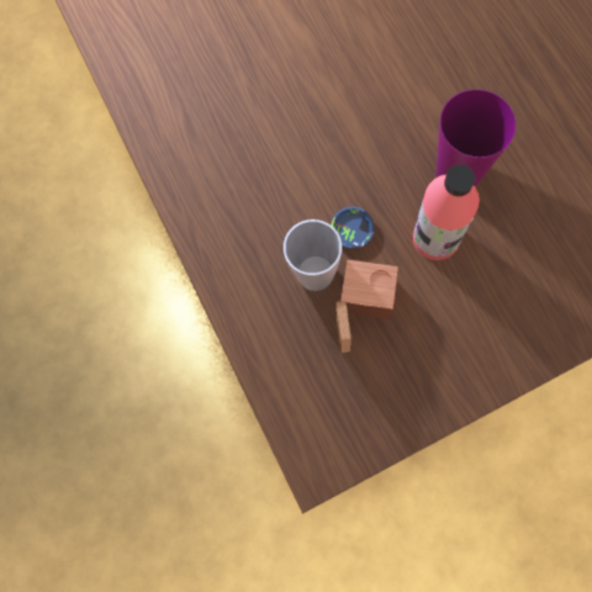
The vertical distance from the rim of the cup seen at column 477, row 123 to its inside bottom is 13 cm.
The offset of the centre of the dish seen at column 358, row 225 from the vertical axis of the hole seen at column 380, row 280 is 9 cm.
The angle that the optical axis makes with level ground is 75°.
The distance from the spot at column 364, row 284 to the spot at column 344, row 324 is 7 cm.
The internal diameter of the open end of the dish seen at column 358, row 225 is 5 cm.
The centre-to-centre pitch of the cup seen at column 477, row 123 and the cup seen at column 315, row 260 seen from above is 23 cm.
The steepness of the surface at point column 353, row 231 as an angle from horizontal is 0°.
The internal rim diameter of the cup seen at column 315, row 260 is 6 cm.
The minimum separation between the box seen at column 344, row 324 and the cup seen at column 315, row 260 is 3 cm.
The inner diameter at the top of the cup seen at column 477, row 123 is 8 cm.
